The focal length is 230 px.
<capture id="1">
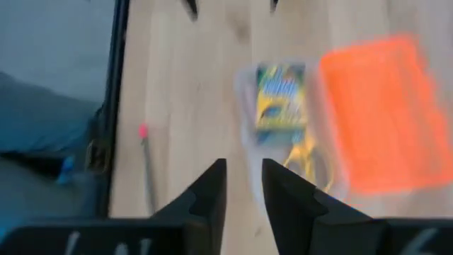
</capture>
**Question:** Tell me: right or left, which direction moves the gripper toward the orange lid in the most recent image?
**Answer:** Right.

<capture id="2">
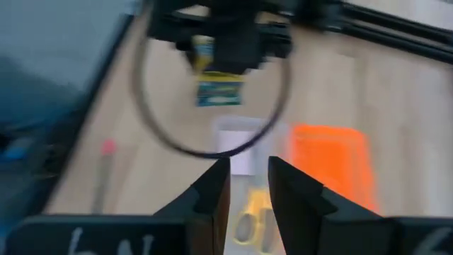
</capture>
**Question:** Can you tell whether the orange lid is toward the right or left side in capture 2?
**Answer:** Right.

